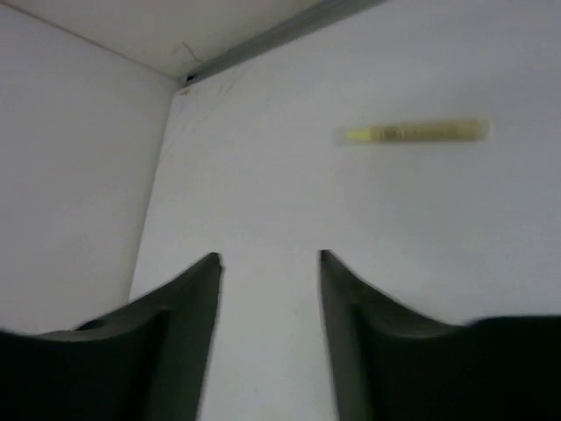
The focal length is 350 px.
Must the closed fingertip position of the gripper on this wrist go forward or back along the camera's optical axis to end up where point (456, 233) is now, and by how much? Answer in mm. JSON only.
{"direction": "forward", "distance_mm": 64}

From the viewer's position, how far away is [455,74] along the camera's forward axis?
23.5 cm

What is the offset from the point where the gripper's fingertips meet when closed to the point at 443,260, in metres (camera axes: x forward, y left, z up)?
(0.066, -0.106, -0.011)

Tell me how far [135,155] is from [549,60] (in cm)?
56.4

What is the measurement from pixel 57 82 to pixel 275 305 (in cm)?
47.3

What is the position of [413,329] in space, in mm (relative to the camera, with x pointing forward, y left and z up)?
(66, -25, -22)

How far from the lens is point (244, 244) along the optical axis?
1.239ft

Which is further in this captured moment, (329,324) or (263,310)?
(263,310)

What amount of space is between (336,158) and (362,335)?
24.7 centimetres

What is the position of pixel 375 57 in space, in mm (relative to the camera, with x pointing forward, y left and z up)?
(292, -79, 132)

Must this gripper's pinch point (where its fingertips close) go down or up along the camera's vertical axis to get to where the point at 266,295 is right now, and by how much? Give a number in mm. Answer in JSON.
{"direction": "down", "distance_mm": 60}

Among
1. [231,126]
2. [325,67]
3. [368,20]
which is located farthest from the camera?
[231,126]

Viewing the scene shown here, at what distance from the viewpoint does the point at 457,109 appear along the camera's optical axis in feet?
0.75

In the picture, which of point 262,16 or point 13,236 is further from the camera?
point 13,236

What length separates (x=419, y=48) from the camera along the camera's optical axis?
0.26 m

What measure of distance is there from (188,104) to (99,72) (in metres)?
0.14

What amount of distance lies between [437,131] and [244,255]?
0.23 metres

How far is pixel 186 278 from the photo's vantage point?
10.9cm

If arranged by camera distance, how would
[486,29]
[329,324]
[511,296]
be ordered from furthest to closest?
1. [486,29]
2. [511,296]
3. [329,324]

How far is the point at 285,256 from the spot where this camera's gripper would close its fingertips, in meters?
0.18

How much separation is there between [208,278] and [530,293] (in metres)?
0.17

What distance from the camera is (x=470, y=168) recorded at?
0.704 feet

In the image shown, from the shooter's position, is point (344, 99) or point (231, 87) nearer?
point (344, 99)

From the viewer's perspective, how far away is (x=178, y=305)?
0.09 metres

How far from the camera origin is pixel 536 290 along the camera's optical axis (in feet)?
0.58

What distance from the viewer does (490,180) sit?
0.20m

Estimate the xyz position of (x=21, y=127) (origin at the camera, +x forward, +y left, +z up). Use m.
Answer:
(0.490, 0.373, 0.122)
